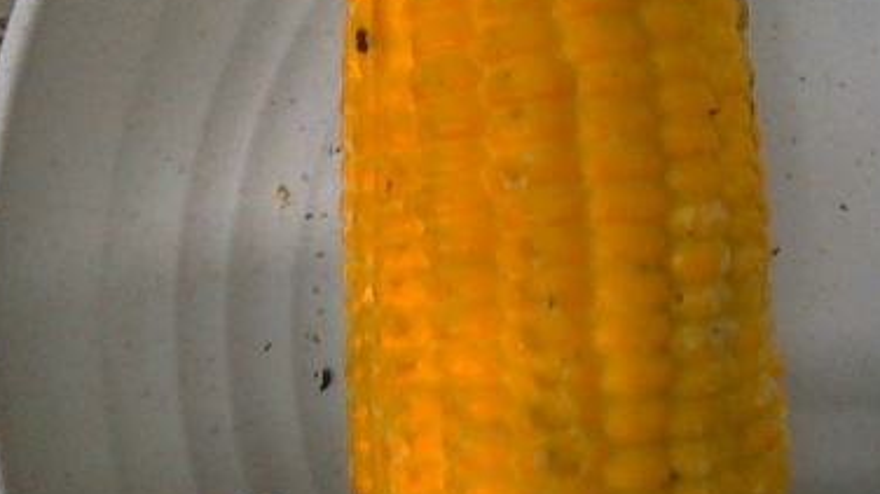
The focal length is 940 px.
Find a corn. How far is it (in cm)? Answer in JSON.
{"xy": [567, 406], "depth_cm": 8.5}
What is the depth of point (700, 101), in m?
0.088
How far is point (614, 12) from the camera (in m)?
0.086
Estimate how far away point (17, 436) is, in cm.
11.3
